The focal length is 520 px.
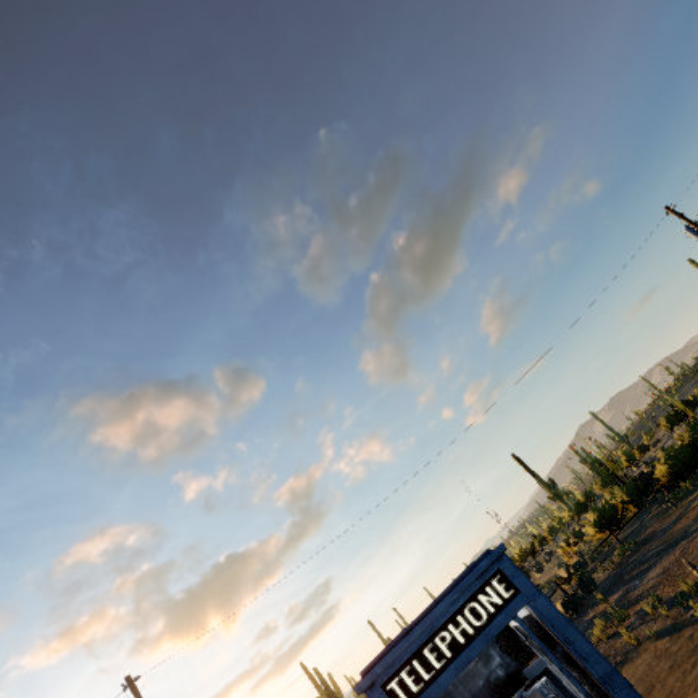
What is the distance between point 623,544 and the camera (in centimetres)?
1660

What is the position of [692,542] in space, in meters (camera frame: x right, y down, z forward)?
(8.26, 4.66, 11.29)

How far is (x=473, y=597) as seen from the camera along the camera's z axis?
2508 millimetres

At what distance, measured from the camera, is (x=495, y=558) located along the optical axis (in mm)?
2569

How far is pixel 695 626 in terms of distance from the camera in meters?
7.29

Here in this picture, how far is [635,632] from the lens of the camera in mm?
9307

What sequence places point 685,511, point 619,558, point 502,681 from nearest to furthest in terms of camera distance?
point 502,681, point 685,511, point 619,558

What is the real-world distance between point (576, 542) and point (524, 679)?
29704 millimetres

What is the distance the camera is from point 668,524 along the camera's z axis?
15.3m

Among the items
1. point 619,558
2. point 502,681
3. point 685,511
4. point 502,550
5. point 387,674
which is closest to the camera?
point 387,674

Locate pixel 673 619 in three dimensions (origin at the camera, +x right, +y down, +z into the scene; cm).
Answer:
(581, 485, 833)

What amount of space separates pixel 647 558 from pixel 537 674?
13.3 m

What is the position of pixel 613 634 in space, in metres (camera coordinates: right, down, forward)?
(5.86, 6.31, 10.36)

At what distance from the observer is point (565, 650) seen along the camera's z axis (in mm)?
2411

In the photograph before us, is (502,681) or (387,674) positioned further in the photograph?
(502,681)

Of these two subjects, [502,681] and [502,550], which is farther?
[502,681]

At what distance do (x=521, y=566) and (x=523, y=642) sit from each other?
6222 centimetres

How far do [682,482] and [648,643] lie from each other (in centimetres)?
1151

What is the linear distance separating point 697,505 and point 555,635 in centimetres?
1536

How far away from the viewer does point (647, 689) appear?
270 inches

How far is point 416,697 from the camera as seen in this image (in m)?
2.31

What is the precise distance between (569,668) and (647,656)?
7454 mm
